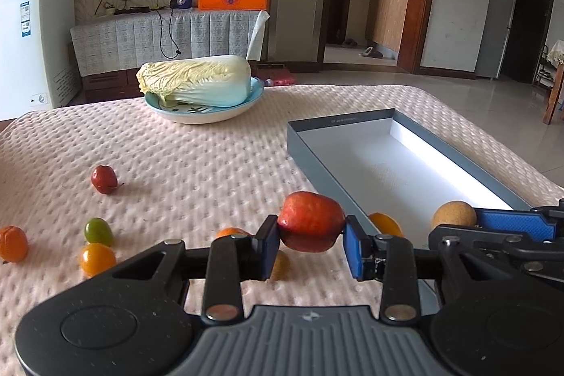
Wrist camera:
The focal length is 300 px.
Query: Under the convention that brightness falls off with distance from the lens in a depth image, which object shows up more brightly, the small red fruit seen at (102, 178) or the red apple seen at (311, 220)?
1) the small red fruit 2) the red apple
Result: 2
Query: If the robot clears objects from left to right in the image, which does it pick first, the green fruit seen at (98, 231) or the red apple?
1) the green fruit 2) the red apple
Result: 1
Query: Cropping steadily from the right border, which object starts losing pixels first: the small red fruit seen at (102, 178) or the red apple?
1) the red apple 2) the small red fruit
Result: 1
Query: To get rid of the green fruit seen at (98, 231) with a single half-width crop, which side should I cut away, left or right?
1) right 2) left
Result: 2
